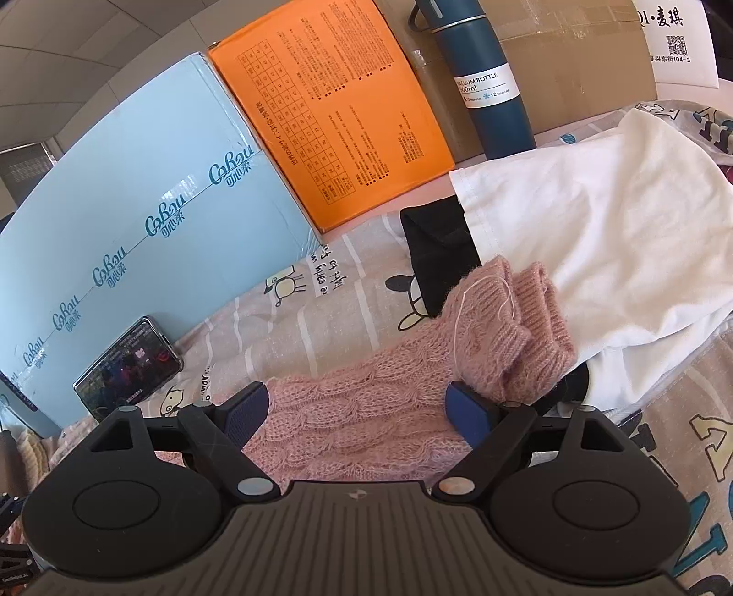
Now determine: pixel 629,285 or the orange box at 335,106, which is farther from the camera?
the orange box at 335,106
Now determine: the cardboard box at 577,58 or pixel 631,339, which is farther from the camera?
the cardboard box at 577,58
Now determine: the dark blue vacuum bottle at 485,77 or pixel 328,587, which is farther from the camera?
the dark blue vacuum bottle at 485,77
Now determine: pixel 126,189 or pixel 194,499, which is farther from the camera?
pixel 126,189
